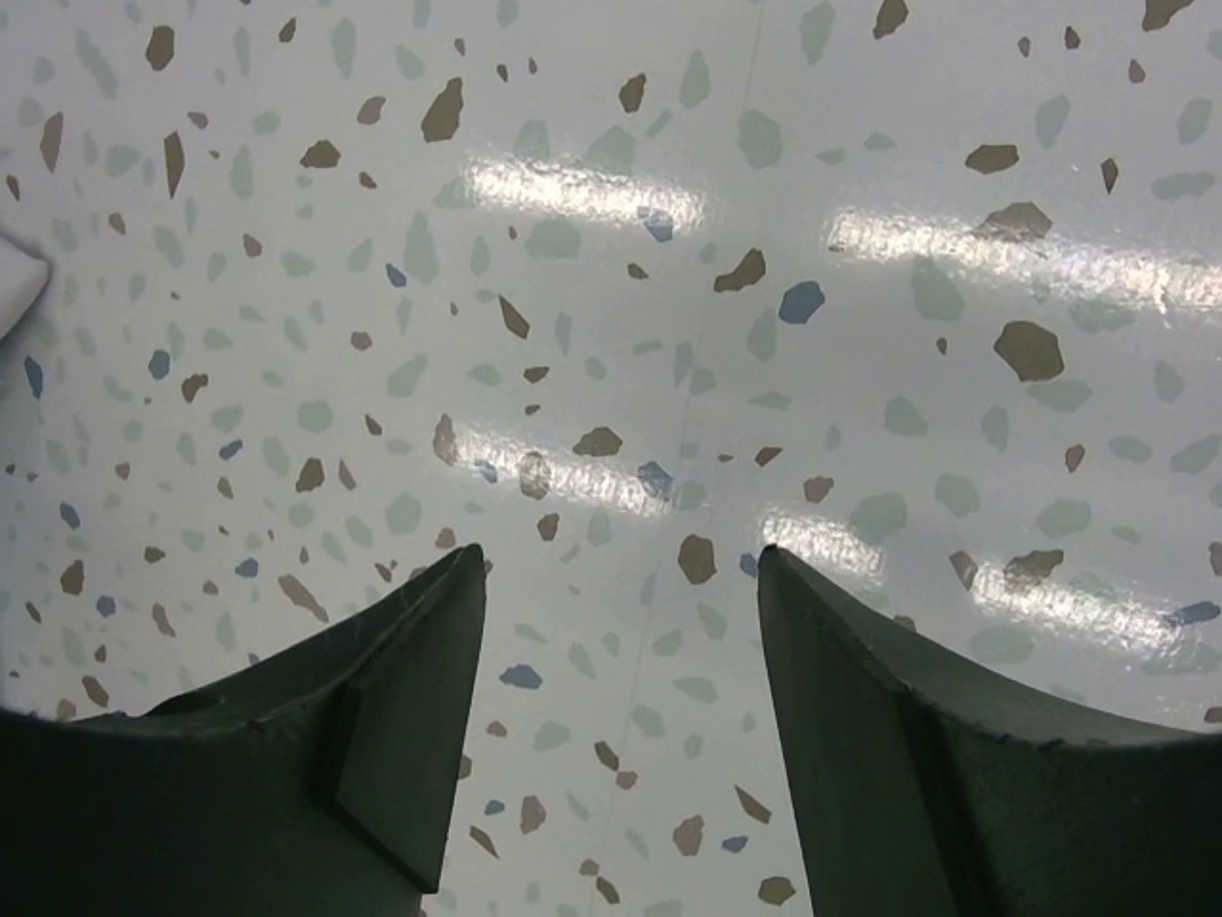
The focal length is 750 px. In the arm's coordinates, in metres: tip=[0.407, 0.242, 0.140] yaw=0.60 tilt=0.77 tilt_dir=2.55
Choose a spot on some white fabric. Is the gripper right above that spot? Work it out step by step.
White fabric: pixel (23, 276)
Spot straight below the gripper: (743, 464)
Gap right in the picture ≈ -0.346 m
Gap up in the picture ≈ 0.073 m
Picture right, in the arm's axes = (cos(yaw), sin(yaw)) = (cos(0.60), sin(0.60)) = (0.825, 0.565)
Picture up, in the arm's axes = (-sin(yaw), cos(yaw)) = (-0.565, 0.825)
Move = gap right * picture right + gap up * picture up = -0.346 * (0.825, 0.565) + 0.073 * (-0.565, 0.825) = (-0.327, -0.135) m
New position = tip + move = (0.407, 0.242) + (-0.327, -0.135) = (0.080, 0.107) m
Length of the move = sqrt((-0.327)^2 + (-0.135)^2) = 0.354 m
Lined up (within 0.02 m)? 0.354 >= 0.02, so no
